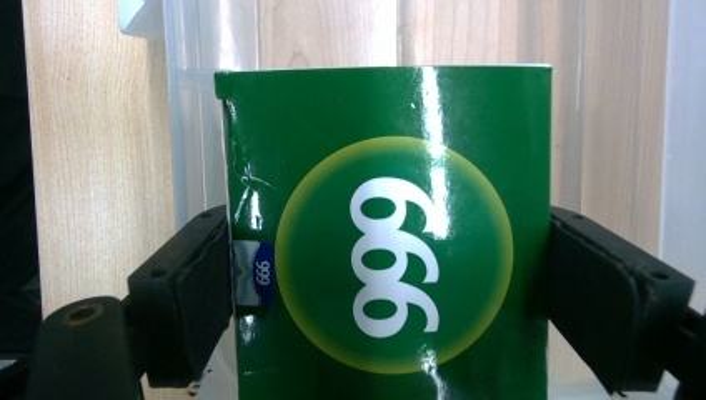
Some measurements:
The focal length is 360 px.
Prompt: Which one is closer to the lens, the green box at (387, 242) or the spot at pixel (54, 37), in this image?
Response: The green box at (387, 242).

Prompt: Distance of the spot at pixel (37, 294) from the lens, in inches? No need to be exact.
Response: 12in.

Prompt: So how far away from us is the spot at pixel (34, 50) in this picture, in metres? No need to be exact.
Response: 0.17m.

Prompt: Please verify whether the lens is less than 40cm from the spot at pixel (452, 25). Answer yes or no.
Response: Yes.

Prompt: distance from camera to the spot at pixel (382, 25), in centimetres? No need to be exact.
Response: 19cm.

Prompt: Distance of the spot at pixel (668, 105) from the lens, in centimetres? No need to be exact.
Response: 21cm.

